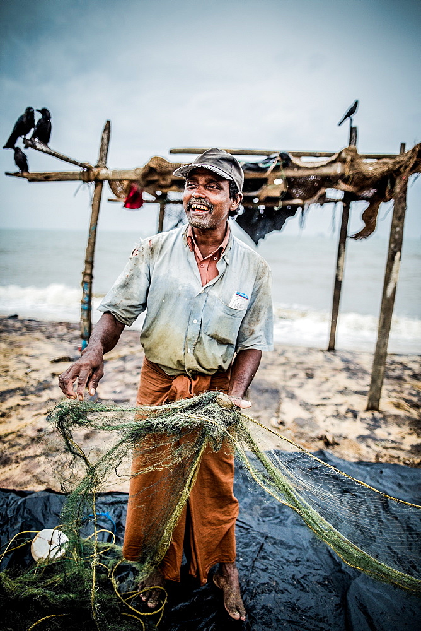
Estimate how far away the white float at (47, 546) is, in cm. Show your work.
Endpoints: (31, 542), (68, 541)
True size ≈ 24.0 cm
Size in pixels = √((68 − 31)² + (542 − 541)²) = 37 px
Focal length ≈ 330 px
Depth = focal length × true size ÷ size in pixels = 330 × 24.0 ÷ 37 = 214.1 cm
